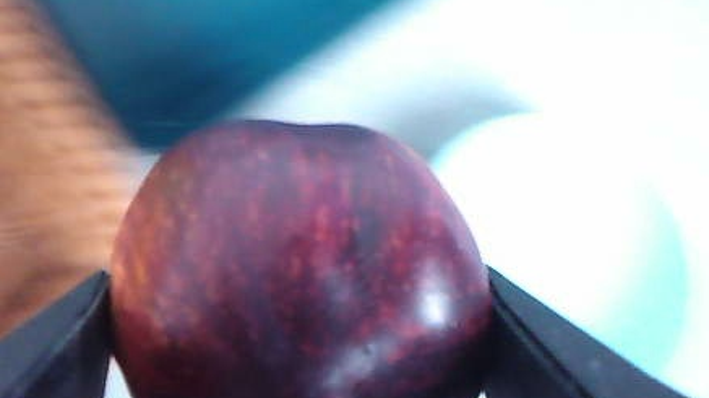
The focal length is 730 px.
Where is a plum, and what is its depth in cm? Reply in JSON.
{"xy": [300, 306], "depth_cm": 9.1}
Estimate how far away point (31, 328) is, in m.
0.100
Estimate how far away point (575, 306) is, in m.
0.331
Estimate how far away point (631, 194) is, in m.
0.350
